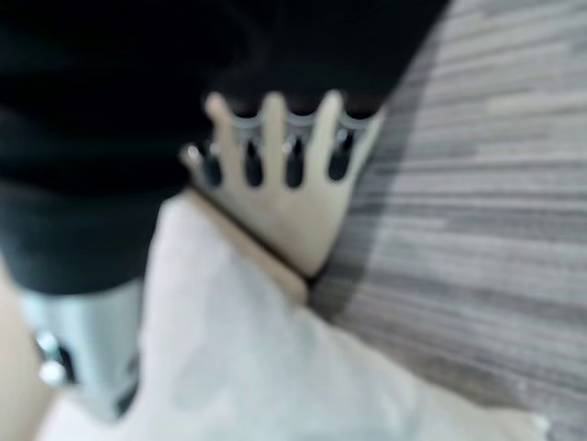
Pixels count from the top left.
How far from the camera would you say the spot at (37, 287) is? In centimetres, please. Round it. The spot at (37, 287) sits about 12 centimetres away.
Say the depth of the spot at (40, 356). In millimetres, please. It's about 157 millimetres away.
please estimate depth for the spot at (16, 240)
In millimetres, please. 107 millimetres.
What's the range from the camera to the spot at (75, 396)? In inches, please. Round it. Estimated at 7 inches.
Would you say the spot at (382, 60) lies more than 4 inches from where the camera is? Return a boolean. False
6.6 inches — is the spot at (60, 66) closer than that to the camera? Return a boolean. True
